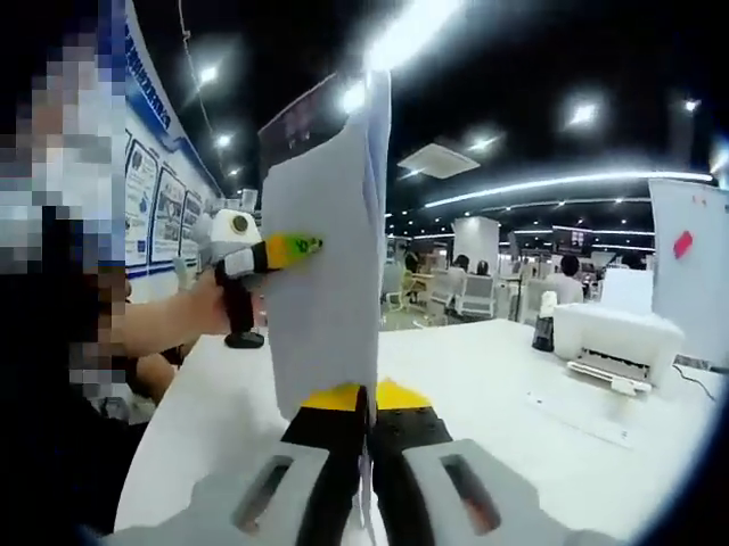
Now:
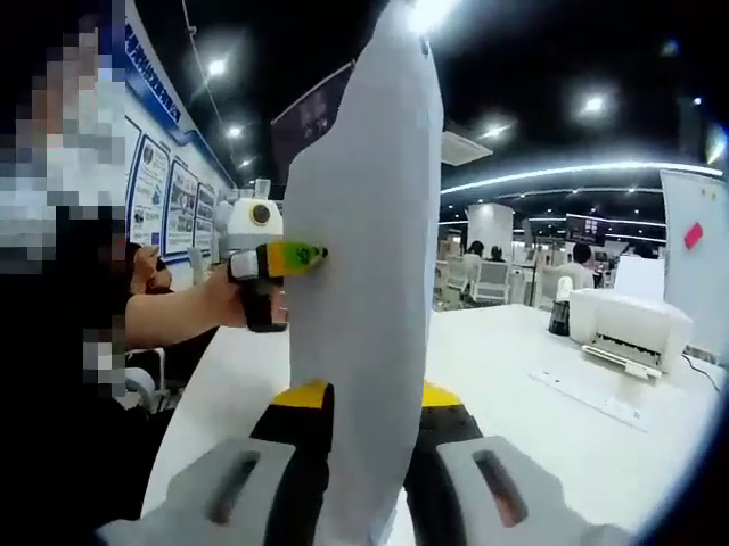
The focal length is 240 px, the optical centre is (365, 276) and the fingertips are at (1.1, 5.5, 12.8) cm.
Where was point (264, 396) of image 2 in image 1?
[242, 405]
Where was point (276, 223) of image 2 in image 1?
[253, 232]
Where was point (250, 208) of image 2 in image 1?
[230, 219]
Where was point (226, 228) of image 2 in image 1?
[208, 237]
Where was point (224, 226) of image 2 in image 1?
[206, 237]
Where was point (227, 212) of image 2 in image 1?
[208, 222]
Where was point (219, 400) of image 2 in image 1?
[198, 409]
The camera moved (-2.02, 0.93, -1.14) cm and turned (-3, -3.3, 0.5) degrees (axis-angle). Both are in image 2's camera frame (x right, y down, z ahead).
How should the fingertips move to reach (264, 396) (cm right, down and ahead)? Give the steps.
Same point in image 1: (242, 405)
Lens distortion: too large to triangulate
Depth ≈ 28.4 cm
Right of the camera ≈ -14.0 cm
Down from the camera ≈ 16.8 cm
Offset = (right, down, depth) - fingertips = (-14.0, 16.8, 28.4) - (1.1, 5.5, 12.8) = (-15.1, 11.3, 15.6) cm
Between the fingers? no
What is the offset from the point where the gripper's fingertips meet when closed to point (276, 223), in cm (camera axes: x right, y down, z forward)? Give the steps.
Same point in image 1: (253, 232)
Lens distortion: too large to triangulate
Depth ≈ 25.6 cm
Right of the camera ≈ -10.2 cm
Down from the camera ≈ -6.0 cm
Offset = (right, down, depth) - fingertips = (-10.2, -6.0, 25.6) - (1.1, 5.5, 12.8) = (-11.3, -11.5, 12.8) cm
Between the fingers? no
